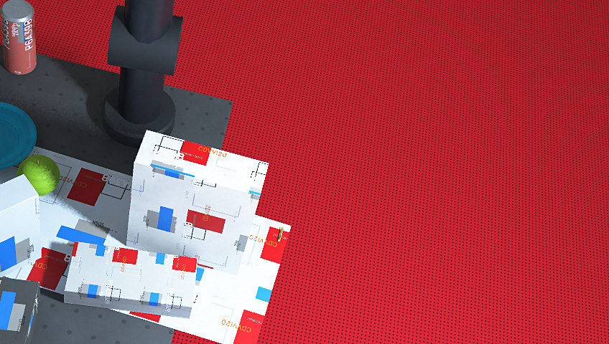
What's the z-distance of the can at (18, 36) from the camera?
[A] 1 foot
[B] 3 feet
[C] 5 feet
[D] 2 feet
[C]
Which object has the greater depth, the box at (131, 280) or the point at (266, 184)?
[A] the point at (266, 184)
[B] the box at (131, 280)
[A]
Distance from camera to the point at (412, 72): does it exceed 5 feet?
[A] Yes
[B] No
[A]
